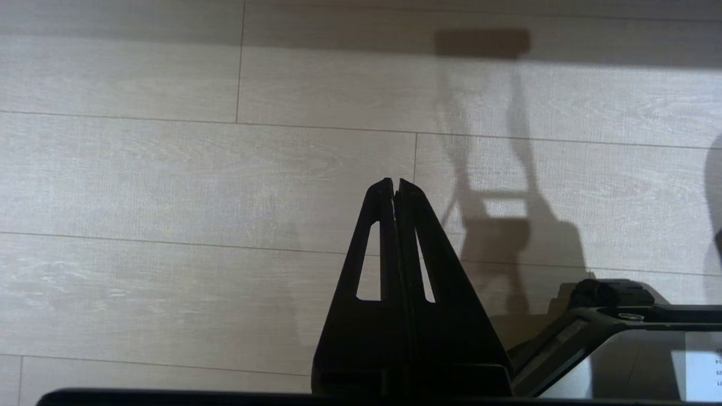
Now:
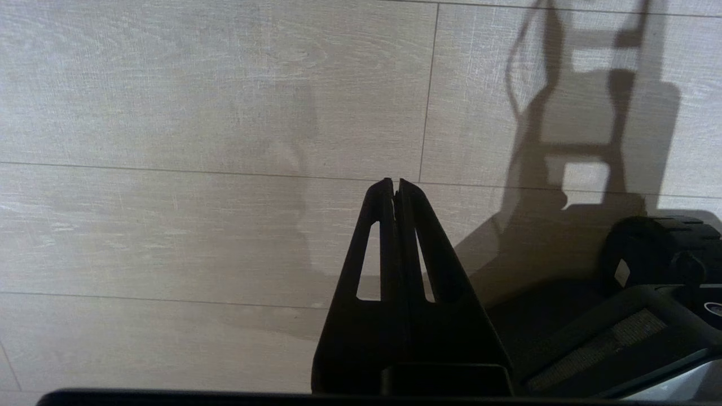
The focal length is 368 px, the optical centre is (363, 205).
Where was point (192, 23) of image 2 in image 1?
[252, 143]
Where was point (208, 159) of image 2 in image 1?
[247, 237]
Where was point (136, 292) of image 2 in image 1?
[162, 358]
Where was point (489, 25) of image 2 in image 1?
[451, 146]
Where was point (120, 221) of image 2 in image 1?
[166, 288]
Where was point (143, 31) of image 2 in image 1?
[219, 148]
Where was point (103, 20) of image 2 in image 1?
[194, 141]
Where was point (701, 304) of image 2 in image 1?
[617, 314]
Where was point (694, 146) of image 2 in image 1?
[615, 229]
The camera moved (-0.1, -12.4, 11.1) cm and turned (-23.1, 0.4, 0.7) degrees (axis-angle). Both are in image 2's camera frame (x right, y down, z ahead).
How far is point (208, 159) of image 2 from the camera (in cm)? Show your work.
Match in image 1: (247, 237)
Lens distortion: small
Corrected for the turn = (247, 237) rotated by (23.1, -0.4, -0.7) degrees = (238, 86)
Shift in y = 86 - 159 = -73 px
Pixels from centre = 86 - 205 = -119 px
Depth = (focal length * move down - pixels from centre * move ahead) / shift = (368 * (-12.4) - (-119) * 11.1) / (-73) = (-4563.2 - (-1320.9)) / (-73) = -3242.3 / (-73) = 44.4 cm
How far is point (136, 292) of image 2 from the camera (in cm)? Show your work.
Match in image 1: (162, 358)
Lens distortion: small
Corrected for the turn = (162, 358) rotated by (23.1, -0.4, -0.7) degrees = (175, 204)
Shift in y = 204 - 292 = -88 px
Pixels from centre = 204 - 205 = -1 px
Depth = (focal length * move down - pixels from centre * move ahead) / shift = (368 * (-12.4) - (-1) * 11.1) / (-88) = (-4563.2 - (-11.1)) / (-88) = -4552.1 / (-88) = 51.7 cm
